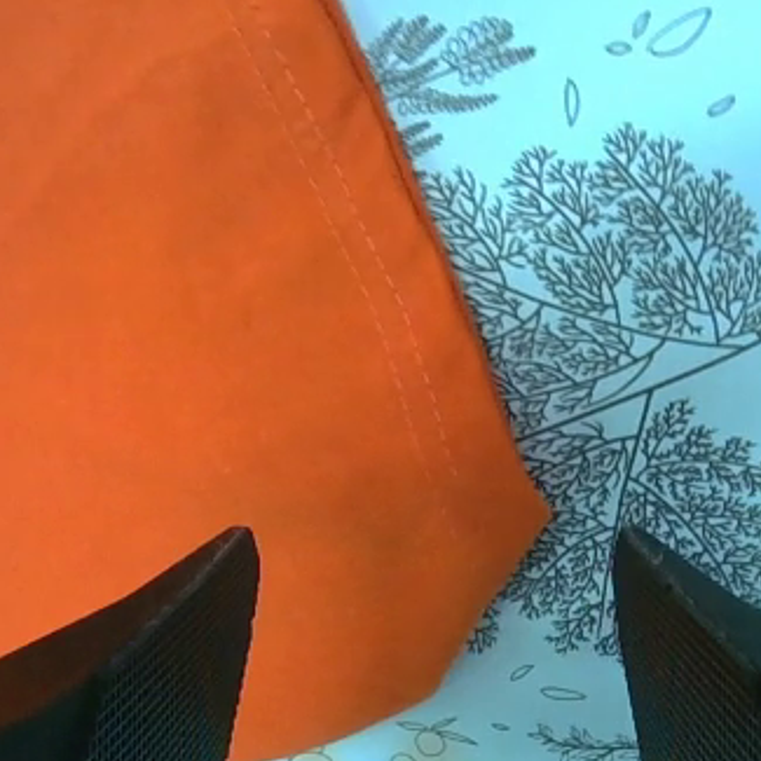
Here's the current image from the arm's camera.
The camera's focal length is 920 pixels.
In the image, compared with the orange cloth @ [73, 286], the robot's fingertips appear lower.
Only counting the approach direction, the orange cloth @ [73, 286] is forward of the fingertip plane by 7 centimeters.
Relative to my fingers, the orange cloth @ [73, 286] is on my left.
